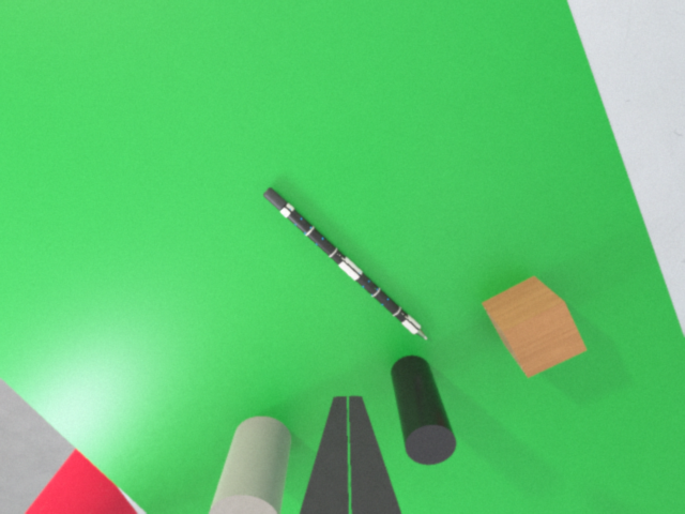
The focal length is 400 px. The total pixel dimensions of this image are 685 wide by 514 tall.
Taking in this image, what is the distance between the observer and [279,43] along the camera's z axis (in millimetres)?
210

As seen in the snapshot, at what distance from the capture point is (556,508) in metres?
0.33

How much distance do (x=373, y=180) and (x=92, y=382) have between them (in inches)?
9.50

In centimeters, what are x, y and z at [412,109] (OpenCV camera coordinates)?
(3.9, -8.2, 22.2)

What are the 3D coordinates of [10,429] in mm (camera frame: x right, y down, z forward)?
(-1021, 531, 1228)

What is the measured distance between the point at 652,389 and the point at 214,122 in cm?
34.7

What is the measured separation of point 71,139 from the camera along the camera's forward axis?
0.23m

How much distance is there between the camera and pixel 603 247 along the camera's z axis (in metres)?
0.25

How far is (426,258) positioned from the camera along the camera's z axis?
9.94 inches

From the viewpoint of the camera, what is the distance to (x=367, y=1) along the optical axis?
0.20 m

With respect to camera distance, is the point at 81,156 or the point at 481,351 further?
the point at 481,351

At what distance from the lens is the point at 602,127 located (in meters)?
0.23

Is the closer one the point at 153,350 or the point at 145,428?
the point at 153,350

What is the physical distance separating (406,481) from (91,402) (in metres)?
0.24

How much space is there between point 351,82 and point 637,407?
30.5 centimetres

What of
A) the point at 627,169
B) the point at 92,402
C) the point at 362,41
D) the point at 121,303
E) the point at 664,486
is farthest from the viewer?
the point at 664,486

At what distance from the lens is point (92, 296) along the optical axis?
0.26m
